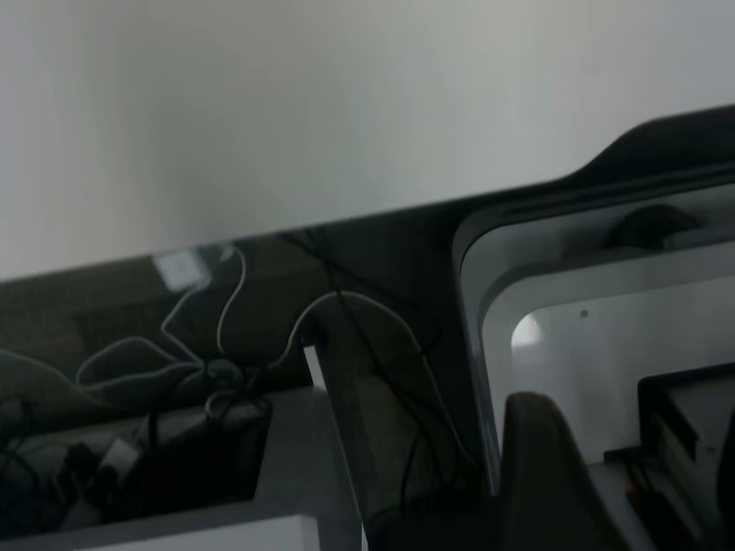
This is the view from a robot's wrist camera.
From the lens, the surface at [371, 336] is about 1.8 m away.
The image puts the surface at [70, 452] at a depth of 1.8 m.
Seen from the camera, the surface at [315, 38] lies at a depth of 0.4 m.
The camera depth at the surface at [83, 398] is 1.9 m.
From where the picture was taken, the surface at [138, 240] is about 0.4 m away.
